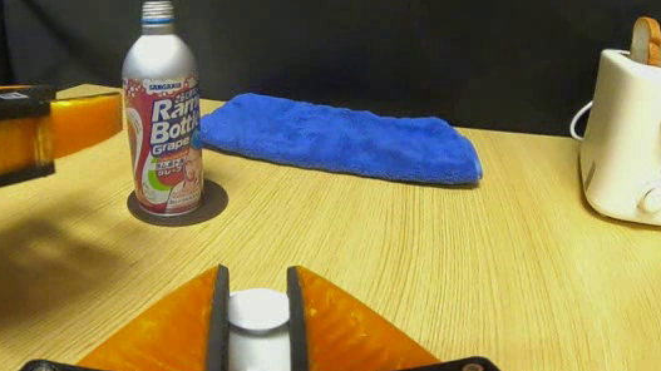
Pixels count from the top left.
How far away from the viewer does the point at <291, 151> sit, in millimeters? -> About 406 millimeters.
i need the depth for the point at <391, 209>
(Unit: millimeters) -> It's roughly 340 millimeters from the lens.
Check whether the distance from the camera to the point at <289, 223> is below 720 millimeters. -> yes
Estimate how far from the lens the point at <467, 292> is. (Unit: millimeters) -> Around 245 millimeters.
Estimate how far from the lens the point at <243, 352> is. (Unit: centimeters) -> About 11.5 centimeters.
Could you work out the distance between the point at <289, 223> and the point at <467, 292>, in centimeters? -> About 14.8 centimeters, straight-line.
